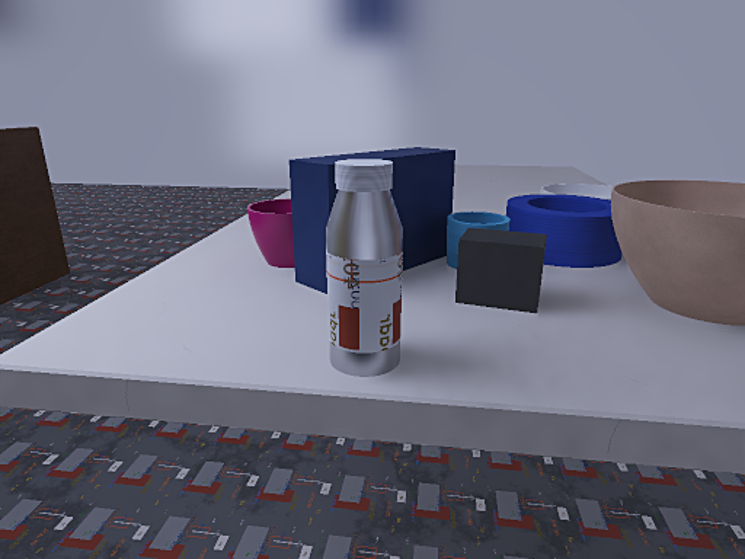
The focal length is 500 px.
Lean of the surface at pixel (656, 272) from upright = 30°
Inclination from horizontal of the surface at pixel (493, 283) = 90°
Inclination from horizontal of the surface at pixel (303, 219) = 90°
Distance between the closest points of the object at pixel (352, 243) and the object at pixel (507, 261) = 89 mm
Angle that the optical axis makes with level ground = 20°
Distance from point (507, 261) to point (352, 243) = 148 mm
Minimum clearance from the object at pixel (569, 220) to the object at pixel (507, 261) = 86 mm
